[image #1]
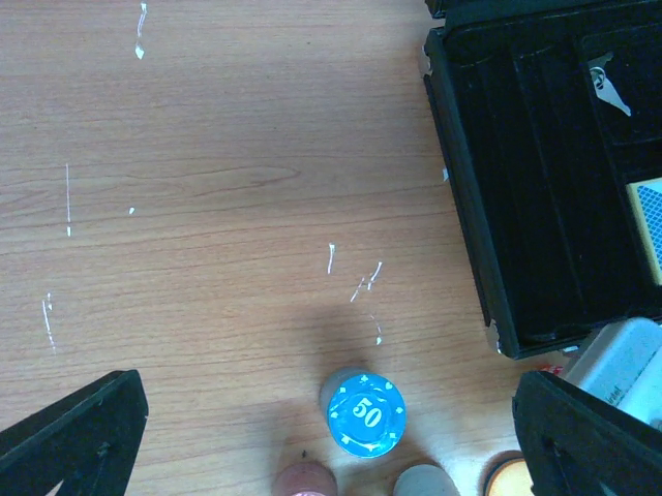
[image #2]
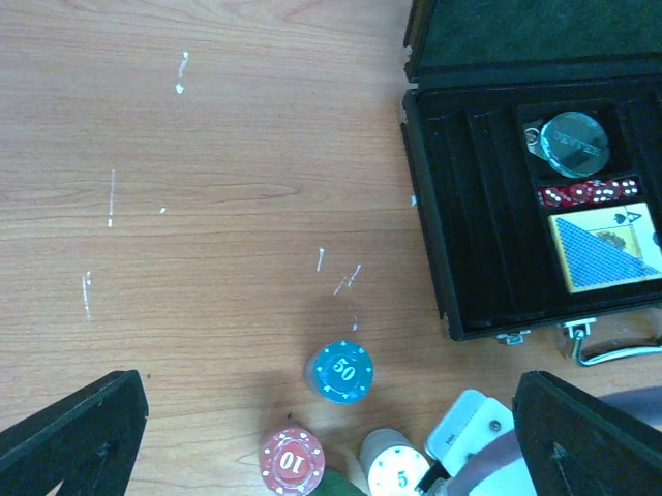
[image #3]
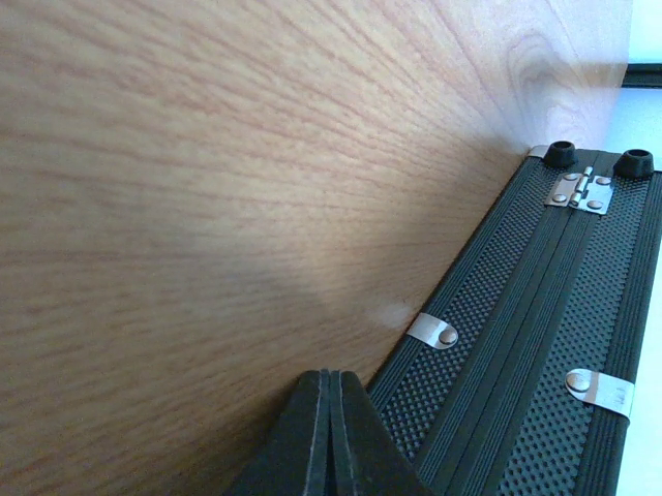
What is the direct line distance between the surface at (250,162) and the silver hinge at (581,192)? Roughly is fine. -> 15 centimeters
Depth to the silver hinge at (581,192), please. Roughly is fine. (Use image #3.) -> 16 centimeters
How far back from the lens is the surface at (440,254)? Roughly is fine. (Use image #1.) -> 26 centimeters
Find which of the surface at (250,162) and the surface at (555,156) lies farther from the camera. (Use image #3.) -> the surface at (555,156)
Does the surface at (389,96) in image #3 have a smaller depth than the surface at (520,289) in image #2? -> yes
